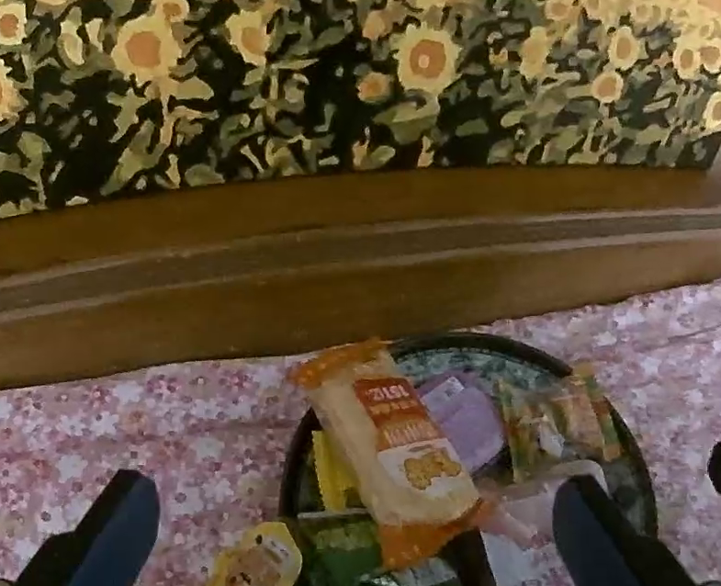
Taking the orange cracker pack at (398, 456) as the reference, the orange-green candy pack at (554, 421) is farther away by 4.9cm.
From where the picture was taken, the sunflower painting at (265, 85) is about 20.7cm away.
From the viewpoint of this photo, the point at (458, 90) is 23.2cm away.
From the lens, the point at (681, 398) is about 28.9cm away.
Taking depth into account, the wooden ledge at (283, 242) and the round dark tray at (629, 448) are 19.3cm apart.
From where the picture was taken, the white-pink spout pouch at (532, 585) is about 18.7cm away.
